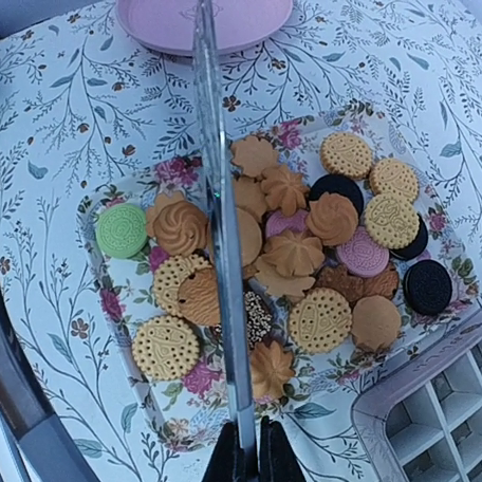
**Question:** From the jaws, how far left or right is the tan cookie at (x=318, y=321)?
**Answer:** Right: 1.9 inches

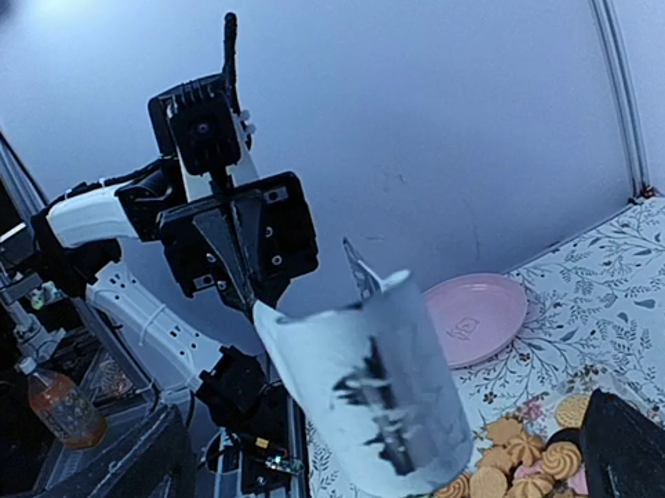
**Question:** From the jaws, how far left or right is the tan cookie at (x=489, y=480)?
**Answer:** Right: 4.2 inches

